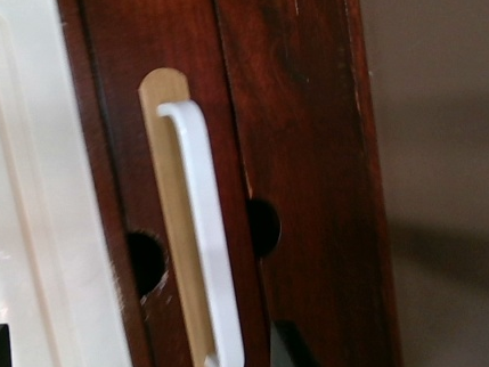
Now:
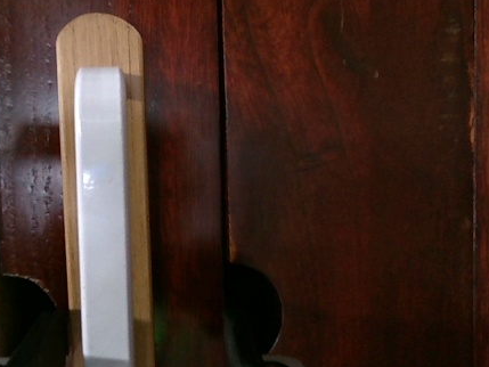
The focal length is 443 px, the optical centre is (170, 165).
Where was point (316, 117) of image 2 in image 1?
[281, 108]
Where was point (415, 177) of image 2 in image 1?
[334, 132]
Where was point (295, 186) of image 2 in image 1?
[277, 148]
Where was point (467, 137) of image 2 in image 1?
[356, 107]
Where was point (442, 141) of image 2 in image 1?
[344, 110]
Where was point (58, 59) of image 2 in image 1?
[144, 98]
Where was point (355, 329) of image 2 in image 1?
[317, 222]
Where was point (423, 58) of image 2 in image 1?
[329, 67]
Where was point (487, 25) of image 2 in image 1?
[356, 44]
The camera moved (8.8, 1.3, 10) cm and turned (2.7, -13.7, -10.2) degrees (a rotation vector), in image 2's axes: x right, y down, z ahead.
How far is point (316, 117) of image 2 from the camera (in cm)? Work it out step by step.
Same point in image 1: (281, 108)
Lens distortion: small
Corrected for the turn = (281, 108) rotated by (-2.7, 13.7, 10.2) degrees = (410, 157)
Shift in x = 410 - 316 = 94 px
Pixels from centre = 410 - 170 = 240 px
Depth = (focal length * move right - pixels from centre * move ahead) / shift = (443 * 8.8 - 240 * 10) / 94 = (3898.4 - 2400) / 94 = 1498.4 / 94 = 15.9 cm
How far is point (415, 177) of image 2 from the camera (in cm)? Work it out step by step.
Same point in image 1: (334, 132)
Lens distortion: small
Corrected for the turn = (334, 132) rotated by (-2.7, 13.7, 10.2) degrees = (470, 194)
Shift in x = 470 - 415 = 55 px
Pixels from centre = 470 - 170 = 300 px
Depth = (focal length * move right - pixels from centre * move ahead) / shift = (443 * 8.8 - 300 * 10) / 55 = (3898.4 - 3000) / 55 = 898.4 / 55 = 16.3 cm
